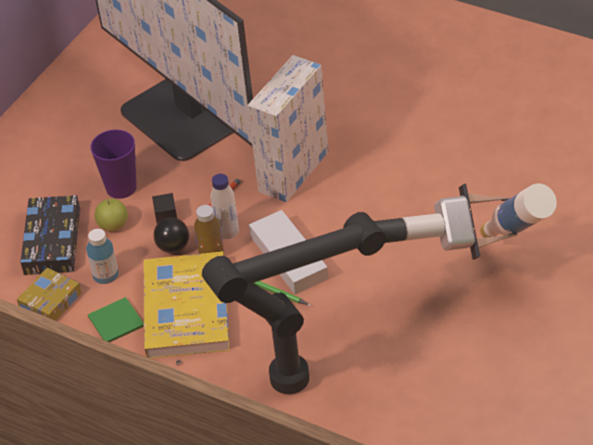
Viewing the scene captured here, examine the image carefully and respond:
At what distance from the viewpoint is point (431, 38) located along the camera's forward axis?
11.953 ft

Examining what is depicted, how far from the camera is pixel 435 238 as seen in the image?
3.248m

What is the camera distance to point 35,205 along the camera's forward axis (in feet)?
10.941

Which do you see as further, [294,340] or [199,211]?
[199,211]

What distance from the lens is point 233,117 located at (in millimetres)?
3330

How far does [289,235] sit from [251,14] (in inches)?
27.31

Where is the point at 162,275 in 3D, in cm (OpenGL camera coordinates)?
(-24.2, -9.6, -319.6)

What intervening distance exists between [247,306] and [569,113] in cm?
93.7

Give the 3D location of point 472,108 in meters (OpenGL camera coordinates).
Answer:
(0.346, 0.224, -3.485)

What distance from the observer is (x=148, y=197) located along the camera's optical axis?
3379mm

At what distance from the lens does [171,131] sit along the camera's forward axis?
11.453 ft

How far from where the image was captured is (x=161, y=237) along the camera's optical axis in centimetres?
322.9

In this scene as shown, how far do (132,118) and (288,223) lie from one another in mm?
465

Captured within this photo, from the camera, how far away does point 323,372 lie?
3.048 metres

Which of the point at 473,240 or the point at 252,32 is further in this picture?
the point at 252,32

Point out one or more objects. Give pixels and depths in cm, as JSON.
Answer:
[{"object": "block", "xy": [164, 207], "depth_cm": 330.2}, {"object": "monitor", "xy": [189, 69], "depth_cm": 337.5}]

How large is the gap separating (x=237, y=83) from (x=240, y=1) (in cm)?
57.9

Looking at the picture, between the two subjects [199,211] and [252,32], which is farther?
[252,32]
